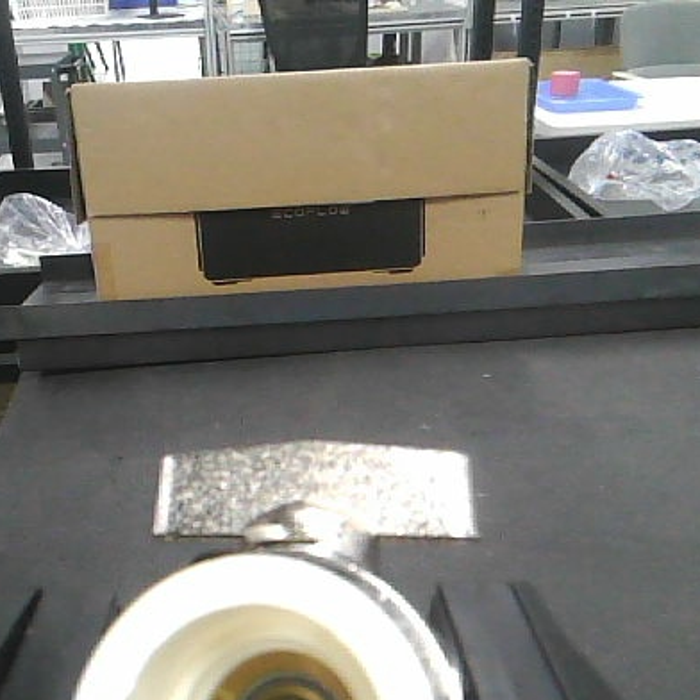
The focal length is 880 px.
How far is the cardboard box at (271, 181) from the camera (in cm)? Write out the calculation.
Real size ~ 45.1 cm
Endpoints: (84, 192), (525, 168)
Size in the image = sqrt((525 - 84)**2 + (192 - 168)**2) = 442 px
Depth = focal length * real size / size in the image = 880 * 45.1 / 442 = 89.8 cm
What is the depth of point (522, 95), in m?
0.89
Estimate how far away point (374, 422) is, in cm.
83.0
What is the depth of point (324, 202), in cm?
90.4
